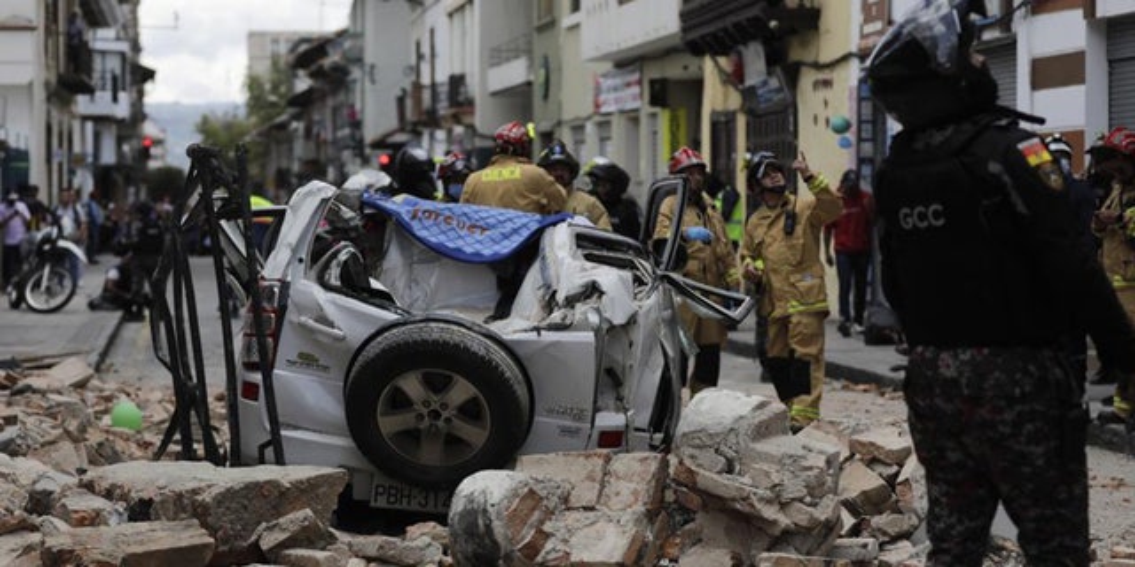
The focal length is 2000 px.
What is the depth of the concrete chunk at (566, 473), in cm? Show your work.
Opposite edges: (514, 467), (608, 463)
Physical size ≈ 33.4 cm
Apparent size = sqrt((608 - 514)^2 + (467 - 463)^2) = 94 px
Depth = focal length * physical size / apparent size = 2000 * 33.4 / 94 = 710.6 cm
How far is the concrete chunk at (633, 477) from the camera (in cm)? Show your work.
Opposite edges: (604, 480), (665, 480)
Physical size ≈ 21.3 cm
Apparent size = 665 - 604 = 61 px
Depth = focal length * physical size / apparent size = 2000 * 21.3 / 61 = 698.4 cm
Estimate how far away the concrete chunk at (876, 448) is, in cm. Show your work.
Opposite edges: (850, 436), (912, 452)
Physical size ≈ 26.1 cm
Apparent size = sqrt((912 - 850)^2 + (452 - 436)^2) = 64 px
Depth = focal length * physical size / apparent size = 2000 * 26.1 / 64 = 815.6 cm
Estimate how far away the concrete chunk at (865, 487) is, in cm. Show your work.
Opposite edges: (858, 459), (858, 515)
Physical size ≈ 21.8 cm
Apparent size = 515 - 459 = 56 px
Depth = focal length * physical size / apparent size = 2000 * 21.8 / 56 = 778.6 cm
